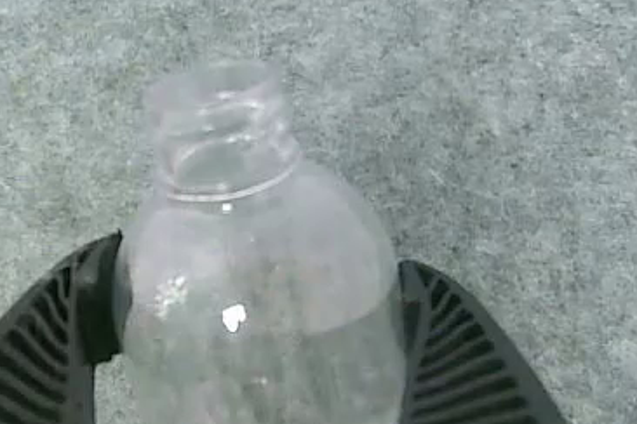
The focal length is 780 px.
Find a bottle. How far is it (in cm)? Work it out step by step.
Position in the image: (260, 304)
Endpoints: (123, 326), (399, 302)
Apparent size = √((399 - 123)² + (326 - 302)²) = 277 px
Real size ≈ 4.4 cm
Depth = focal length × real size / apparent size = 780 × 4.4 / 277 = 12.4 cm
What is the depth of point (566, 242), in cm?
21.7
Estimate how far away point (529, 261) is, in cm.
21.5
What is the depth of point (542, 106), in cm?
23.5
